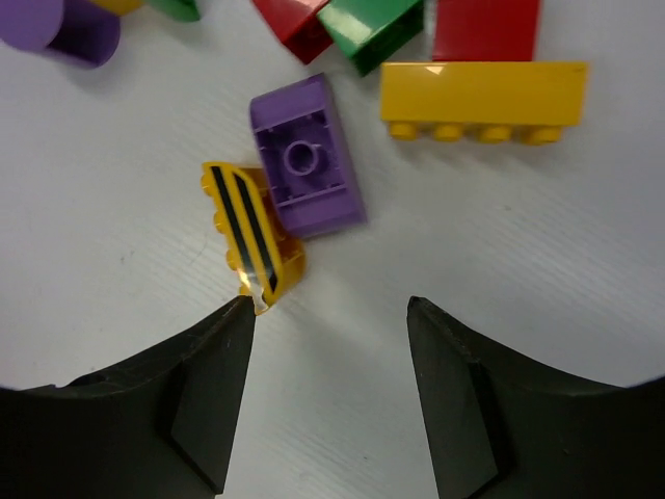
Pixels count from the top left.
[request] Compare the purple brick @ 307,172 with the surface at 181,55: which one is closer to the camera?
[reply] the purple brick @ 307,172
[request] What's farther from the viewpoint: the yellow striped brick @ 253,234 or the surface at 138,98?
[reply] the surface at 138,98
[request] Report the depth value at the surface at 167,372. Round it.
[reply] 8 centimeters
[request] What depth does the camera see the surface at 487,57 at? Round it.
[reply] 13 centimeters
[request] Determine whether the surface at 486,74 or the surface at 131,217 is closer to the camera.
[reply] the surface at 486,74
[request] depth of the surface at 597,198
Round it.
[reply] 16 centimeters
